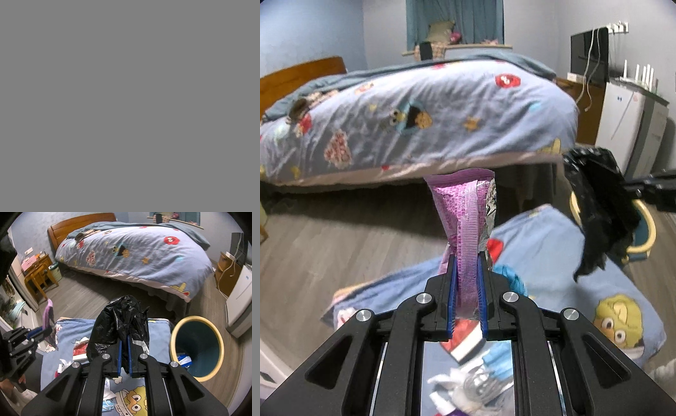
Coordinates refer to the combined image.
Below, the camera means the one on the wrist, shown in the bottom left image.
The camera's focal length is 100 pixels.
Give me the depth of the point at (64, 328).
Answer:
The depth is 14.5 in.
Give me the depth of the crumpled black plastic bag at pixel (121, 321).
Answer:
The depth is 4.8 in.
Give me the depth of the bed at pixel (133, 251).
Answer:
The depth is 17.8 in.
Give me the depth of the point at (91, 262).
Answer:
The depth is 28.4 in.
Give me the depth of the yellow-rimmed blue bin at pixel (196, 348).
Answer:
The depth is 15.2 in.
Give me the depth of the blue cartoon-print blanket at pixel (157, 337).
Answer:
The depth is 12.6 in.
